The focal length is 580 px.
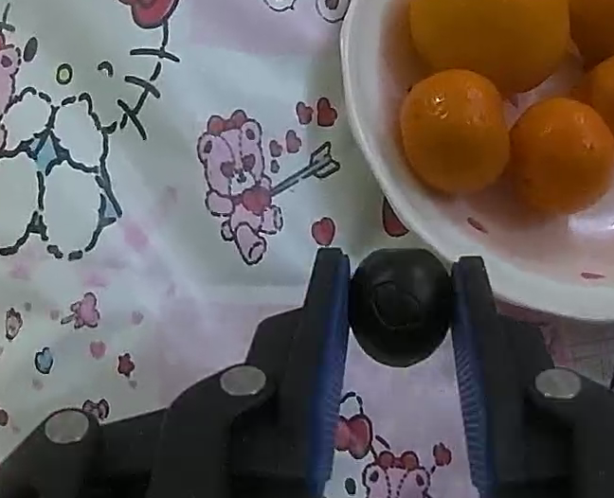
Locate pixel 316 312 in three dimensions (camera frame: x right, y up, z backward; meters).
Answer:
(0.002, -0.011, -0.101)

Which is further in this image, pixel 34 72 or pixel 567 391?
pixel 34 72

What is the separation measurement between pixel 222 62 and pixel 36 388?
134mm

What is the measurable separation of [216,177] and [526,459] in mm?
152

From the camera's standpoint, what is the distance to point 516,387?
80mm

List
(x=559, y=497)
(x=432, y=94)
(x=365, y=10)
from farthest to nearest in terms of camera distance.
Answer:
(x=365, y=10) > (x=432, y=94) > (x=559, y=497)

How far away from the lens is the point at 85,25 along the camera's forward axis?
0.200 metres

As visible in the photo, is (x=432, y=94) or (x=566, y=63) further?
(x=566, y=63)

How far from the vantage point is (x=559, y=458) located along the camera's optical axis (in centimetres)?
7.0

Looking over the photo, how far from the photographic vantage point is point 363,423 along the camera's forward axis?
195mm

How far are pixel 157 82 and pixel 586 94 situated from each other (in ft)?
0.534

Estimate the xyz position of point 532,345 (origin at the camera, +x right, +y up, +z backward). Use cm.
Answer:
(3.5, -1.7, -8.9)

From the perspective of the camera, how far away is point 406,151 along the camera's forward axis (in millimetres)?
193

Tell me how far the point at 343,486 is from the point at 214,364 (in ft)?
0.195

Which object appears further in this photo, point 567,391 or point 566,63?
point 566,63

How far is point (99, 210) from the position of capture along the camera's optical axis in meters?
0.192

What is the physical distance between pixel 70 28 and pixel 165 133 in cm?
5.8

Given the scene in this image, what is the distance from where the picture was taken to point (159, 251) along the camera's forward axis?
194 millimetres

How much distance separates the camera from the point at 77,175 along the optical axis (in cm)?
19.3

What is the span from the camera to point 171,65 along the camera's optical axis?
0.203 meters

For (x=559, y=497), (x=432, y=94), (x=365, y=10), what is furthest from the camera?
(x=365, y=10)

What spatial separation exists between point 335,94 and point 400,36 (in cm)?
3.5

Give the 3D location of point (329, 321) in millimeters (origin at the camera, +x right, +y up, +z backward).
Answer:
(4, -12, -99)
